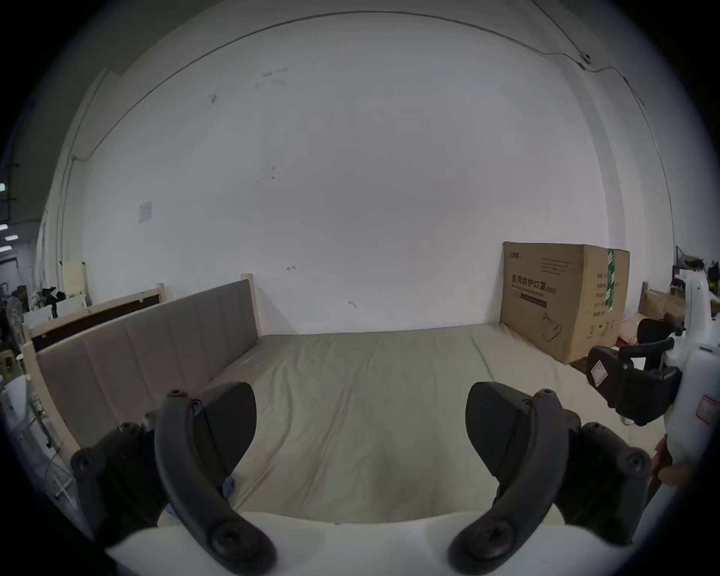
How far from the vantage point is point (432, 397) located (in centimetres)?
58.7

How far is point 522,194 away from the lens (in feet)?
3.216

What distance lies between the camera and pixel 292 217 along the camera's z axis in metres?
1.096

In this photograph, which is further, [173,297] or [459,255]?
[173,297]

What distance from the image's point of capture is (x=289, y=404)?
1.922 ft

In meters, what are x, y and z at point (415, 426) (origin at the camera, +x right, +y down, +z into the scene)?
(0.145, 0.364, 0.477)

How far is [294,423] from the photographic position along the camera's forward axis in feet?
1.658

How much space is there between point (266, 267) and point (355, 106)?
1093 mm

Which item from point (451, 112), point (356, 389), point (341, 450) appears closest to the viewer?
point (341, 450)

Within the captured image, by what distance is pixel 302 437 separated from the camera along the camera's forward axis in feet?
1.494

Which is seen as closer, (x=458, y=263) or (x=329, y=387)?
(x=329, y=387)

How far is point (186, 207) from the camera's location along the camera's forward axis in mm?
1102

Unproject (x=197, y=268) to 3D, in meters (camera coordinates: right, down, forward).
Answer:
(-1.113, -0.138, 1.179)

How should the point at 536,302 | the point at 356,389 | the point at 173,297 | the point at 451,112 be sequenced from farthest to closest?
the point at 173,297 > the point at 451,112 > the point at 536,302 > the point at 356,389

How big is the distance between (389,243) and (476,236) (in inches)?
19.58

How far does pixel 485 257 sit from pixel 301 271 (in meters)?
1.042

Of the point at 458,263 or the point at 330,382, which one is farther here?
the point at 458,263

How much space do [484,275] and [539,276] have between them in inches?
13.61

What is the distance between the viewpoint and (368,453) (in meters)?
0.403

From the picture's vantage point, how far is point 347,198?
1064mm

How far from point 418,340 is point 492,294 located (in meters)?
0.551

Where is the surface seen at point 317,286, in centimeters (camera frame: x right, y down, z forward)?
(-23.6, -1.5, 116.1)

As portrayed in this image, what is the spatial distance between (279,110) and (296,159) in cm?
41.9
